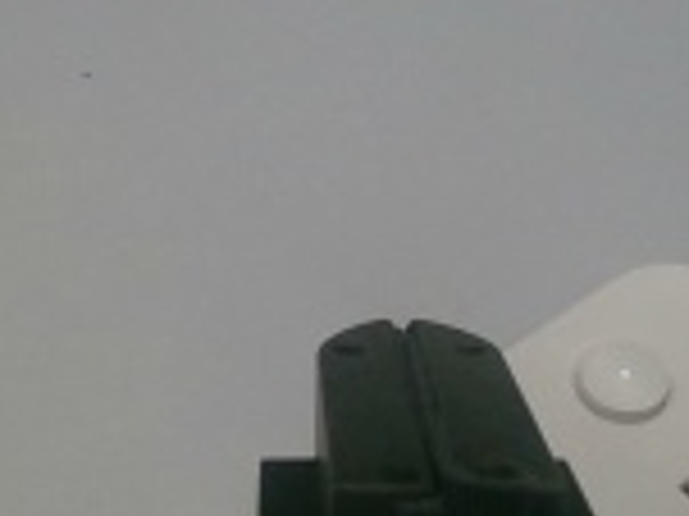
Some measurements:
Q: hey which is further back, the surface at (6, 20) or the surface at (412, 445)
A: The surface at (6, 20)
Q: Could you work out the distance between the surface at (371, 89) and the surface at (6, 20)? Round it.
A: 0.11 metres
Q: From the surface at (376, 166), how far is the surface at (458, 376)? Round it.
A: 0.16 metres
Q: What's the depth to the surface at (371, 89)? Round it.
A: 0.26 metres
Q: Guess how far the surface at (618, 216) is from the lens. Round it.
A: 0.23 metres
